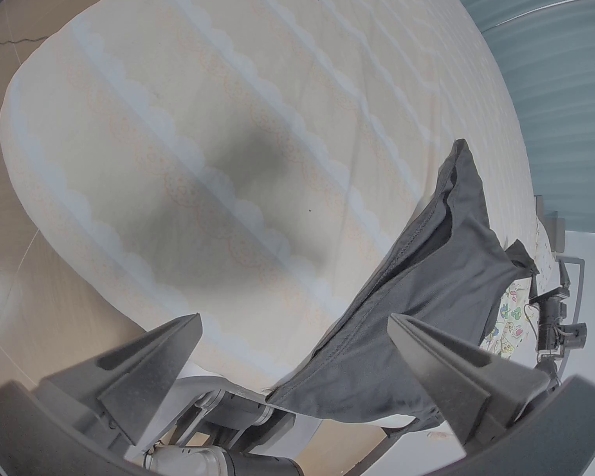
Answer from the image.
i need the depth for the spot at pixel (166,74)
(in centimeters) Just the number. 9.5
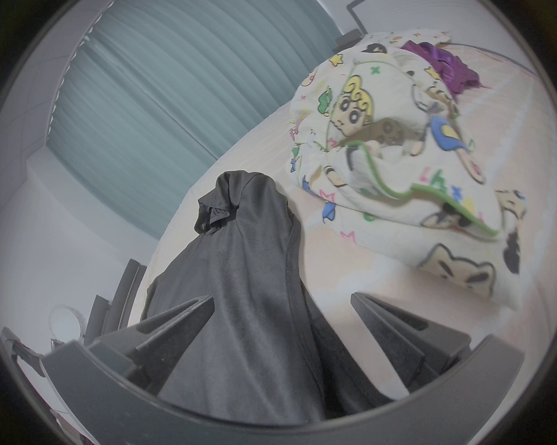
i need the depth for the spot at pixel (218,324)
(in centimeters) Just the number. 13.4
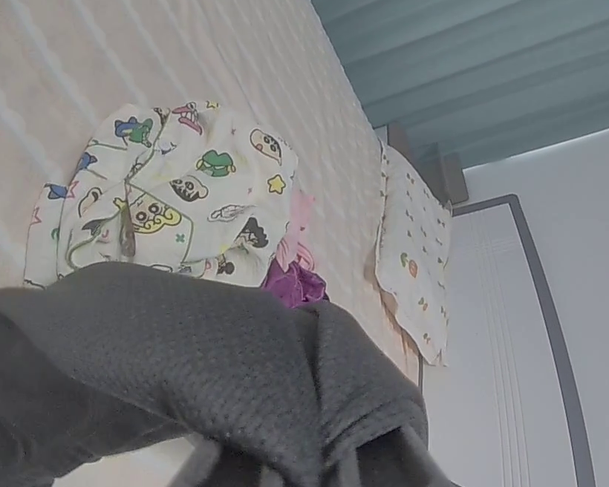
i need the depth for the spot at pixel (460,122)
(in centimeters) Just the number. 165.0
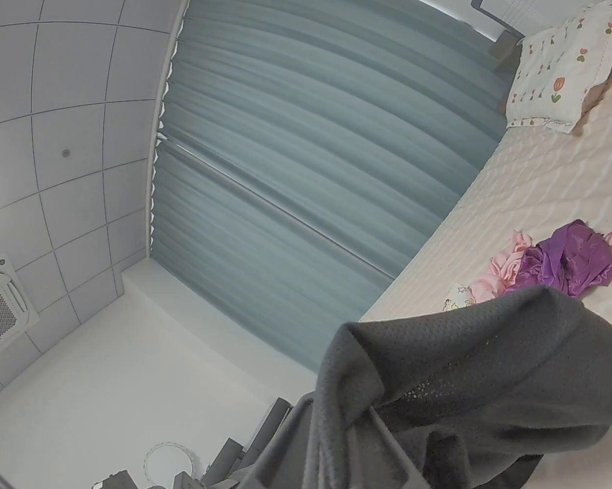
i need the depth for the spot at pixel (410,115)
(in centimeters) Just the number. 139.6
